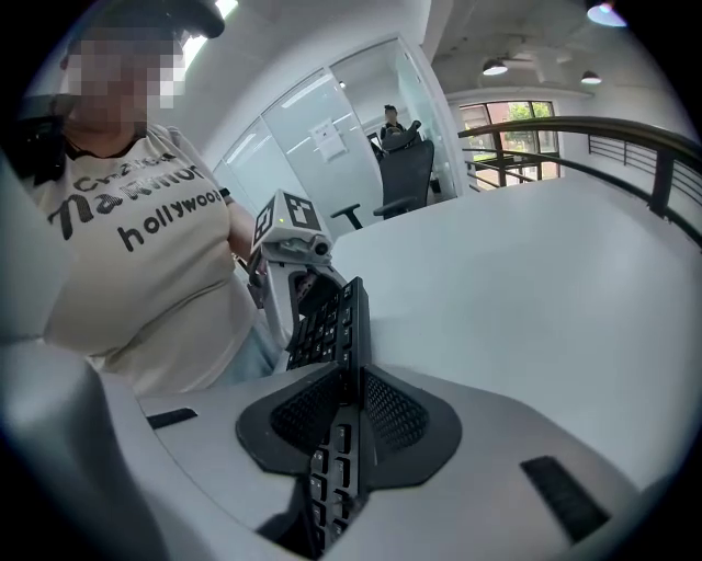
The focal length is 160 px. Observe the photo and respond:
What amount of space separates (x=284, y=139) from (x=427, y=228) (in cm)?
243.0

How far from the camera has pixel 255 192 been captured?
2.243 metres

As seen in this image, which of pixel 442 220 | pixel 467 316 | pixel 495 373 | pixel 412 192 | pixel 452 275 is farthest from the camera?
pixel 412 192

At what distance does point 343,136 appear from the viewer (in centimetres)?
157.6

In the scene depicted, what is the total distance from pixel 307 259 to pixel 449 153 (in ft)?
7.097

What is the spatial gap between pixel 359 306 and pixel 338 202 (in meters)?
2.323

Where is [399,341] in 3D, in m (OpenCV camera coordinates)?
(0.059, 0.078, 0.202)

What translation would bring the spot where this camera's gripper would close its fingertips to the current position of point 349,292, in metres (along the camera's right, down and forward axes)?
(0.003, -0.043, 0.048)

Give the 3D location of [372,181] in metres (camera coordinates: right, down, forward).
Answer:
(0.234, -1.267, 1.897)

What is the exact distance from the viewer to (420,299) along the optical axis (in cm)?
23.6

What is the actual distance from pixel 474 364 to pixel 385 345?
0.354ft

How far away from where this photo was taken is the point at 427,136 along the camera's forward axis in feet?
5.543

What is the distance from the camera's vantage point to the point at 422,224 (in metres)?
0.404

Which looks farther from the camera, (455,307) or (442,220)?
(442,220)

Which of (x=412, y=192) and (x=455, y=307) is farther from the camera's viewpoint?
(x=412, y=192)

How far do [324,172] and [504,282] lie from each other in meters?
2.321

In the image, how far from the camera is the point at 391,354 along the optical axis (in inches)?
7.60

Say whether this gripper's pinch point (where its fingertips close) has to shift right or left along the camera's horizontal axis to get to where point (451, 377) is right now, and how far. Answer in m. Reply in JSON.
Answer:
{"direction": "right", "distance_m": 0.108}

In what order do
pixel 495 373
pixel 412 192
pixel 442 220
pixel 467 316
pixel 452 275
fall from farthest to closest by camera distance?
1. pixel 412 192
2. pixel 442 220
3. pixel 452 275
4. pixel 467 316
5. pixel 495 373

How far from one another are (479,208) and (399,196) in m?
0.717

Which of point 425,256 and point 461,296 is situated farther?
point 425,256

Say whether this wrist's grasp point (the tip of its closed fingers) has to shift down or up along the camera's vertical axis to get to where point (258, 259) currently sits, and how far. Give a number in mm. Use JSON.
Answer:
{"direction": "up", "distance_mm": 77}

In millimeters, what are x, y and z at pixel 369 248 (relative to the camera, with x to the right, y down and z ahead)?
(40, -87, 427)

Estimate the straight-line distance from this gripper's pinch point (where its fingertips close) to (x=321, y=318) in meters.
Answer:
0.060

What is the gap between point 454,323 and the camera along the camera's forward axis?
0.184 meters

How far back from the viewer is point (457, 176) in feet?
5.070

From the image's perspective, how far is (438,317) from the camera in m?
0.202
